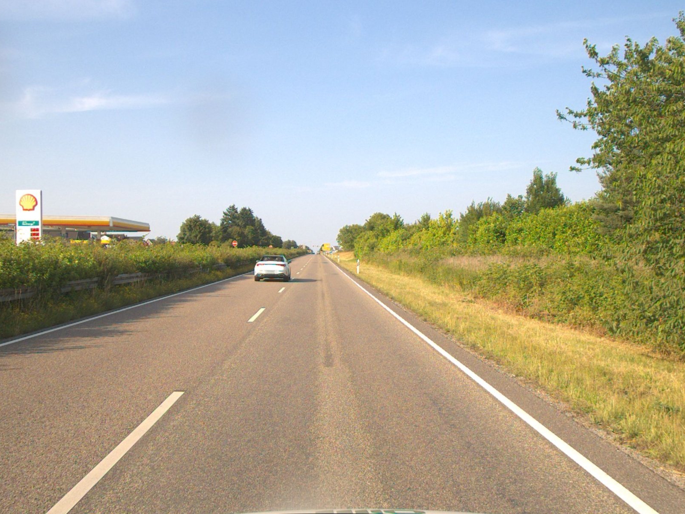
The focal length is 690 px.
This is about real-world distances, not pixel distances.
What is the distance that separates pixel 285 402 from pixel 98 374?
2950mm

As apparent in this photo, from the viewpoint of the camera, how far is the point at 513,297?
82.6 ft

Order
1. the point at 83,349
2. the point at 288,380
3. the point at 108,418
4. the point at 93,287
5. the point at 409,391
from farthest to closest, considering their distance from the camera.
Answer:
the point at 93,287
the point at 83,349
the point at 288,380
the point at 409,391
the point at 108,418

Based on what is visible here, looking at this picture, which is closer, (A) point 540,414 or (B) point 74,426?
(B) point 74,426

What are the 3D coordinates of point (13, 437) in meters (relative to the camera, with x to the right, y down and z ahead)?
(-2.75, 1.43, 5.75)

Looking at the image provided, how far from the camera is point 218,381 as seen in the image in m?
8.30

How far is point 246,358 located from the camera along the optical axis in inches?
404

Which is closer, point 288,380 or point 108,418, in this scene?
point 108,418

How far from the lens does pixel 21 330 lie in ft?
42.1

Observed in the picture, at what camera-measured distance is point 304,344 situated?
1195cm

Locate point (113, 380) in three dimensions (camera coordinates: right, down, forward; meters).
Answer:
(-2.78, 1.42, 8.36)

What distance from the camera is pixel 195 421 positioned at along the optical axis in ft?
20.7

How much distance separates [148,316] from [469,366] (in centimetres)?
955

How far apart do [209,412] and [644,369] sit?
5.90 metres

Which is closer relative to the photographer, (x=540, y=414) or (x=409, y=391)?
(x=540, y=414)

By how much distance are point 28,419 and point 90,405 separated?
2.45 ft

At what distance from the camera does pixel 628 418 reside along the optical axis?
6670mm

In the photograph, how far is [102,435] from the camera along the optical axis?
19.1 feet

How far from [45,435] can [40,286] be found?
9.78 metres

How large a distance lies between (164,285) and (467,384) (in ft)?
62.0

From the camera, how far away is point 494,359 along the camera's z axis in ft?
35.4

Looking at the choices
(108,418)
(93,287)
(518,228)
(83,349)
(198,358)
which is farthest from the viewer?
(518,228)

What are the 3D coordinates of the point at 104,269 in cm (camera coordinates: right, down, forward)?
(-683, 34, 1971)
